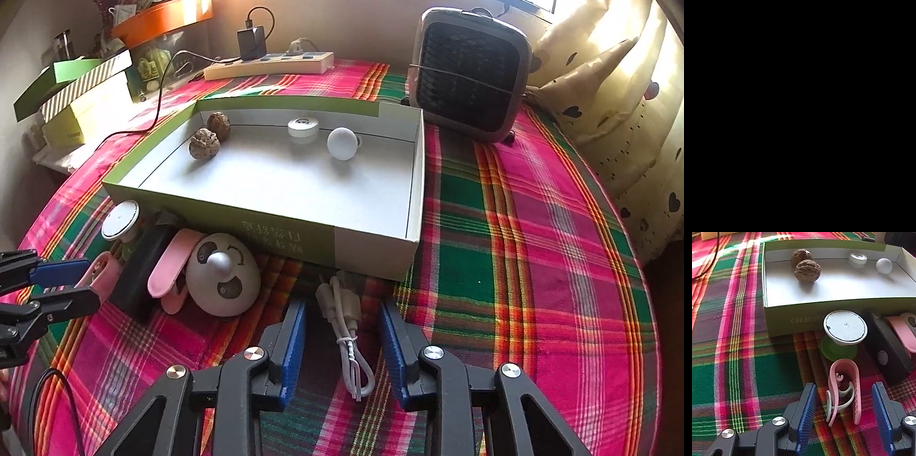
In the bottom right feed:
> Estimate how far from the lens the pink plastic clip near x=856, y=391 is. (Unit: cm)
11.6 centimeters
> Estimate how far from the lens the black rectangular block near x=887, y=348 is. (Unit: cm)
12.8 centimeters
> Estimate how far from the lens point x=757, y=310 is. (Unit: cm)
18.2 centimeters
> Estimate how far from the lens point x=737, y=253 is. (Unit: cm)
26.6 centimeters
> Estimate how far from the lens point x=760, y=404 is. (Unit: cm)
12.5 centimeters
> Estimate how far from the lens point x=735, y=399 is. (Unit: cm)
12.6 centimeters
